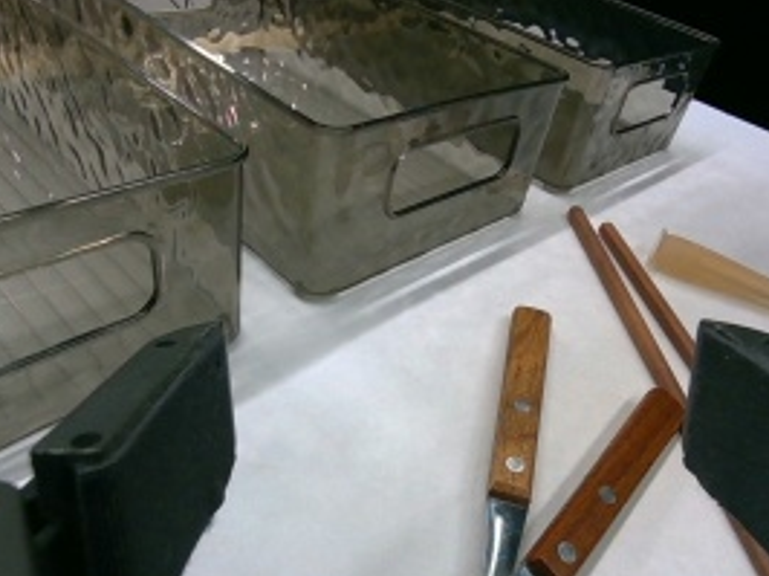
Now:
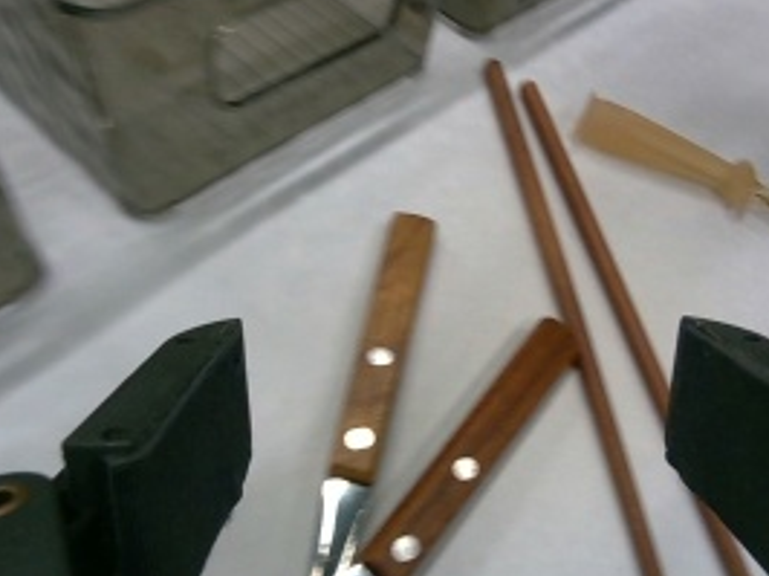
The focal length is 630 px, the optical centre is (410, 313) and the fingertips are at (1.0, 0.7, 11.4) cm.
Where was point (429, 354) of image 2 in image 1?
[557, 415]
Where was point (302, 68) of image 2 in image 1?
[446, 194]
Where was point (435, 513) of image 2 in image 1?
[587, 528]
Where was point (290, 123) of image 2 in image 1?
[426, 239]
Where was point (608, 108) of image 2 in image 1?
[679, 242]
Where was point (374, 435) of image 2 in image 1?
[526, 463]
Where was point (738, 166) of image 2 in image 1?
out of view
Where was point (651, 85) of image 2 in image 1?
[707, 233]
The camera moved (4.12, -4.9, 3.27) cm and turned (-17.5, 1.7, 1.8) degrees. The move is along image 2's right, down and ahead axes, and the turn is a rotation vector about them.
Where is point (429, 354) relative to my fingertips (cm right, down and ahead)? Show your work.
Same point in image 1: (557, 415)
Lens distortion: small
Corrected for the turn = (557, 415) rotated by (17.5, -1.7, -1.8) degrees = (537, 217)
Parallax in y = 217 - 354 = -137 px
Pixels from centre = 217 - 313 = -96 px
Depth = (focal length * move down - pixels from centre * move ahead) / parallax = (630 * (-4.9) - (-96) * 3.27) / (-137) = (-3087 - (-313.92)) / (-137) = -2773.08 / (-137) = 20.2 cm
Right of the camera = (x - centre x) * depth / focal length = (429 - 410) * 20.2 / 630 = 0.6 cm
Down from the camera = (y - centre y) * depth / focal length = (354 - 313) * 20.2 / 630 = 1.3 cm
Offset = (right, down, depth) - fingertips = (0.6, 1.3, 20.2) - (1.0, 0.7, 11.4) = (-0.4, 0.6, 8.8) cm
Between the fingers? no
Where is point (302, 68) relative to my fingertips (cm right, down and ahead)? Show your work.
Same point in image 1: (446, 194)
Lens distortion: small
Corrected for the turn = (446, 194) rotated by (17.5, -1.7, -1.8) degrees = (423, -25)
Parallax in x = 423 - 302 = 121 px
Pixels from centre = 423 - 410 = 13 px
Depth = (focal length * move right - pixels from centre * move ahead) / parallax = (630 * 4.12 - 13 * 3.27) / 121 = (2595.6 - 42.51) / 121 = 2553.09 / 121 = 21.1 cm
Right of the camera = (x - centre x) * depth / focal length = (302 - 410) * 21.1 / 630 = -3.6 cm
Down from the camera = (y - centre y) * depth / focal length = (68 - 313) * 21.1 / 630 = -8.2 cm
Offset = (right, down, depth) - fingertips = (-3.6, -8.2, 21.1) - (1.0, 0.7, 11.4) = (-4.6, -8.9, 9.7) cm
Between the fingers? no
